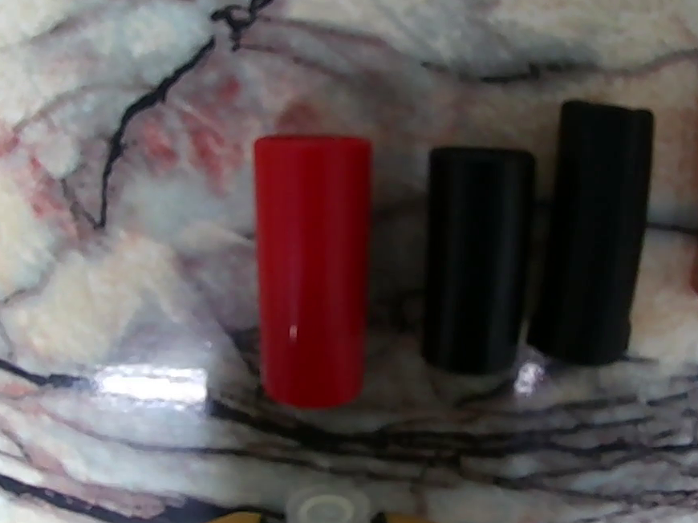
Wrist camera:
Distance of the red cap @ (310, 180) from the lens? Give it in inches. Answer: Depth: 2.7 inches.
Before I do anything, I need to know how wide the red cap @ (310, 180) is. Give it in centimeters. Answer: Probably around 1.5 centimeters.
